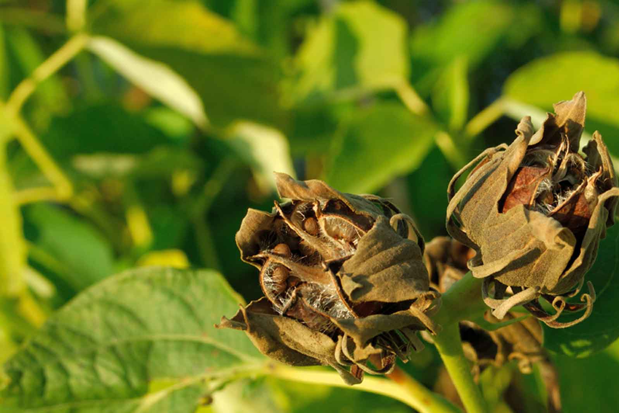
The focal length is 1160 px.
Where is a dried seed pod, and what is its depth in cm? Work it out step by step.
Location: (537, 215)
Opposite edges: (500, 317), (576, 94)
Size in pixels = √((576 - 500)² + (317 - 94)²) = 236 px
True size ≈ 3.1 cm
Distance = focal length × true size / size in pixels = 1160 × 3.1 / 236 = 15.2 cm
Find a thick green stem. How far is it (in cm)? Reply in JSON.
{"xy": [399, 393], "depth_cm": 17.8}
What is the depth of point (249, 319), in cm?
14.9
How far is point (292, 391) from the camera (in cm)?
25.9
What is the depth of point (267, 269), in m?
0.152
